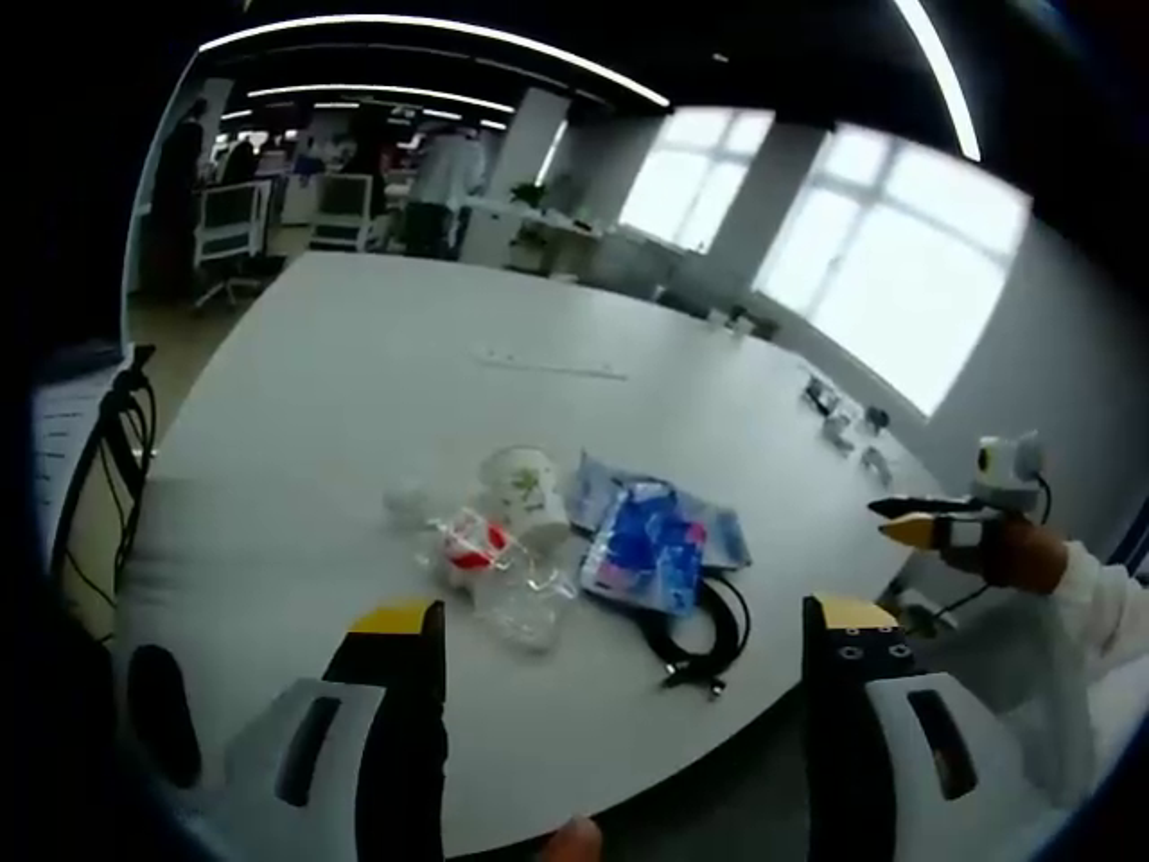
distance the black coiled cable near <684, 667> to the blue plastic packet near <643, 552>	112 mm
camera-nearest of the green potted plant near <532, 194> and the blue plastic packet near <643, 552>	The blue plastic packet
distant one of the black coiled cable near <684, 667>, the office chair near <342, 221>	The office chair
